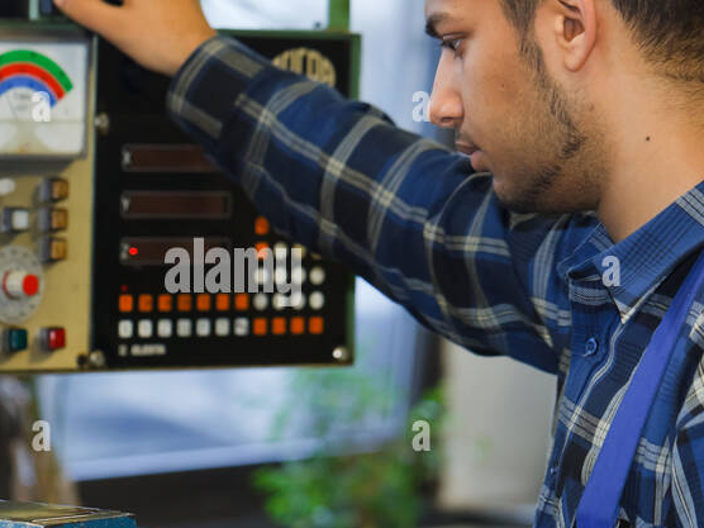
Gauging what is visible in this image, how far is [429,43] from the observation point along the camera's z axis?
15.9ft

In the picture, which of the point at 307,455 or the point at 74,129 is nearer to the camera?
the point at 74,129

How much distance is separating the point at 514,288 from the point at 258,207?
30cm

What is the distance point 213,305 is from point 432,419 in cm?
262

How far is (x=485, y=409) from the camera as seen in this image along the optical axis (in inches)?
202

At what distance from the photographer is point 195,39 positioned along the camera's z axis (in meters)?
2.04

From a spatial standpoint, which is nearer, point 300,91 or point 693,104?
point 693,104

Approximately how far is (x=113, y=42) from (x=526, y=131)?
512 mm

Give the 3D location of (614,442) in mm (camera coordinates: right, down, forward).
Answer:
(201, 137, 1555)

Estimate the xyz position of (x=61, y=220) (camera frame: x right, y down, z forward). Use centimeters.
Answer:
(-29, -4, 200)

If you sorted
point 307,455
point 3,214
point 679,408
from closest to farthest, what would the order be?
point 679,408, point 3,214, point 307,455

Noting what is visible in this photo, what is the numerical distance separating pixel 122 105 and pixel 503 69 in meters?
0.51

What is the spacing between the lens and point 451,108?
1755 millimetres

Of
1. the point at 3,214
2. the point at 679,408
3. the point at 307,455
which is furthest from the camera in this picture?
the point at 307,455

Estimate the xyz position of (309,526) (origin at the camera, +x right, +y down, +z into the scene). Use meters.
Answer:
(-0.09, 0.58, 4.47)

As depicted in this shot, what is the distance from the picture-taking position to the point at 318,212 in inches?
83.2

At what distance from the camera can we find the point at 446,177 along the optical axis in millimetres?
2078

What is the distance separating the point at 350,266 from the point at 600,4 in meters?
0.58

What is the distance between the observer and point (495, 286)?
204 centimetres

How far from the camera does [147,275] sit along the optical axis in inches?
81.5

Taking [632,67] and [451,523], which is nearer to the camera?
[632,67]

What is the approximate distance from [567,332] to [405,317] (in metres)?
3.00

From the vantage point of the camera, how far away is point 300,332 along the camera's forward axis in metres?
2.19
